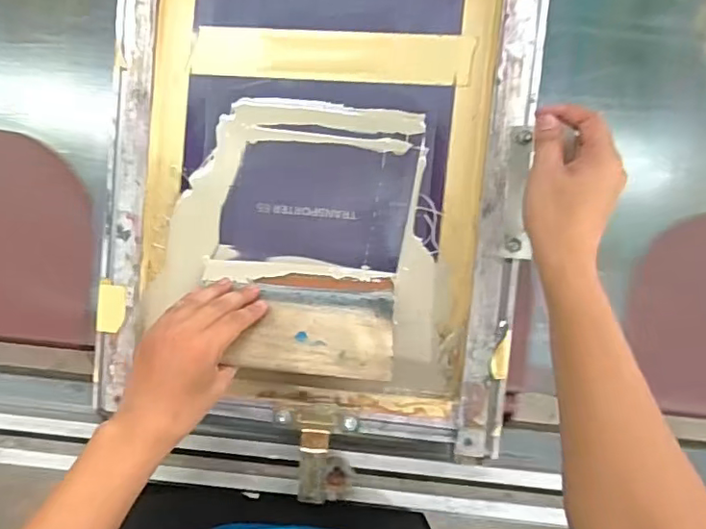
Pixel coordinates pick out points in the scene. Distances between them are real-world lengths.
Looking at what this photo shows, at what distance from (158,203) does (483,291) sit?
33.0cm

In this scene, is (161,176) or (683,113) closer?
(161,176)

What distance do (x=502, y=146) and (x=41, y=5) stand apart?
1.631ft

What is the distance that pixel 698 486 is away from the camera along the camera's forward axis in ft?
1.232

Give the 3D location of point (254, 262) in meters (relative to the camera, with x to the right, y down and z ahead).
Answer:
(-0.103, -0.002, 0.555)

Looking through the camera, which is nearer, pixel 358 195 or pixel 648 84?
pixel 358 195

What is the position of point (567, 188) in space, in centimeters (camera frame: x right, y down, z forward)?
(15.6, -5.6, 45.3)

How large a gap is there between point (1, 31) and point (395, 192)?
45.6 centimetres

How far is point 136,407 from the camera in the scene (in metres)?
0.415

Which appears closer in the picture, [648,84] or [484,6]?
[484,6]

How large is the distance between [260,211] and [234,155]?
0.061m

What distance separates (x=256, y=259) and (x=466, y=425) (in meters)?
0.256

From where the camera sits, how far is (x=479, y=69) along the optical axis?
55.2 centimetres

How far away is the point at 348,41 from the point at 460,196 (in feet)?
0.593

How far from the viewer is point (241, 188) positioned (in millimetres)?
556

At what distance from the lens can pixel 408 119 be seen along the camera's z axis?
55.5cm

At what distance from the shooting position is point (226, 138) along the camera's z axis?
55.1 centimetres

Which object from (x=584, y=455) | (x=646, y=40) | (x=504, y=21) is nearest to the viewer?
(x=584, y=455)

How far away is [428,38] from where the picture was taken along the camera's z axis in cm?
54.7

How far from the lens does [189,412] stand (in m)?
0.422

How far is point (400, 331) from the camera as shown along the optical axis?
0.569 m

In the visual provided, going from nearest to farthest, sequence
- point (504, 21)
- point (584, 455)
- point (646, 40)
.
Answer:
point (584, 455) → point (504, 21) → point (646, 40)

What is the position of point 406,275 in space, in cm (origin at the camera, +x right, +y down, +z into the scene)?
(4.7, 1.1, 56.5)
